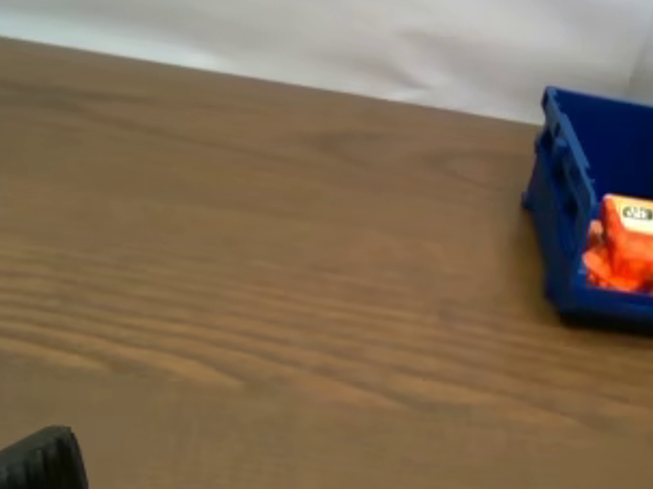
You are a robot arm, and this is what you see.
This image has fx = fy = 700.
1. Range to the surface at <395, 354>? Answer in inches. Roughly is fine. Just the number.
14
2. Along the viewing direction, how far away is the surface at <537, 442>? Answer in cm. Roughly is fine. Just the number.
31
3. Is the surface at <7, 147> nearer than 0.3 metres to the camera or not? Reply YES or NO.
NO
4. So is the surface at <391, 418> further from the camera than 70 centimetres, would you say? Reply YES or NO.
NO
